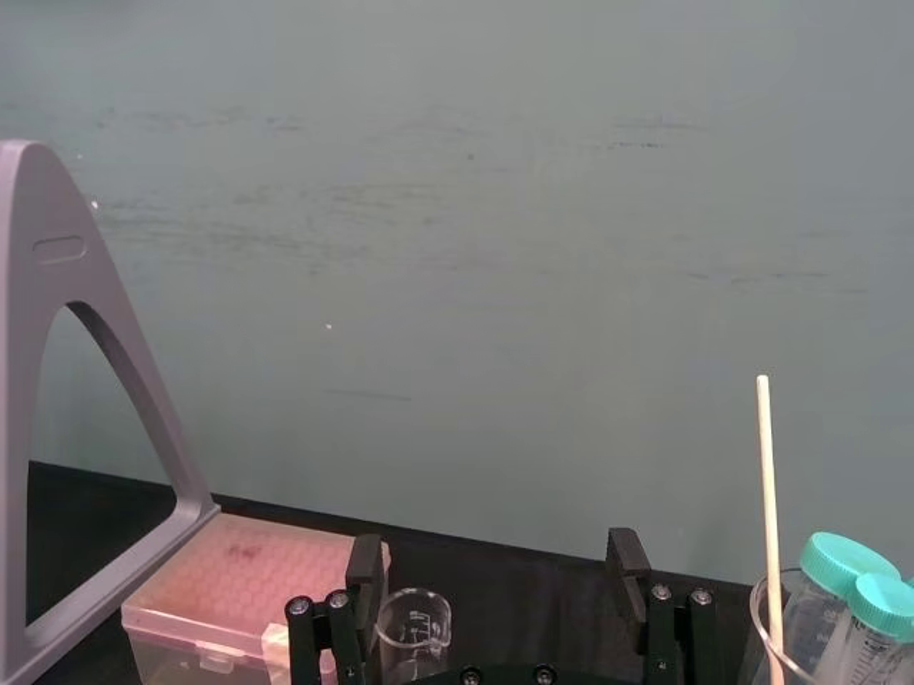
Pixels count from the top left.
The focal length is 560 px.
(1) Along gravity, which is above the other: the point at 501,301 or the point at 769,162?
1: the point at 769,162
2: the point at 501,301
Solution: 1
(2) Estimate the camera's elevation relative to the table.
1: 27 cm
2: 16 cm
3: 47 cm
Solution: 1
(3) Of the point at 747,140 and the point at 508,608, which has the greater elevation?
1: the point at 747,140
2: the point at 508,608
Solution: 1
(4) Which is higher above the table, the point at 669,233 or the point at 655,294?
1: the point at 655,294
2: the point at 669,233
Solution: 2
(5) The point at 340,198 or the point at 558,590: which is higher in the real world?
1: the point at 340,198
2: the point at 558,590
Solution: 1
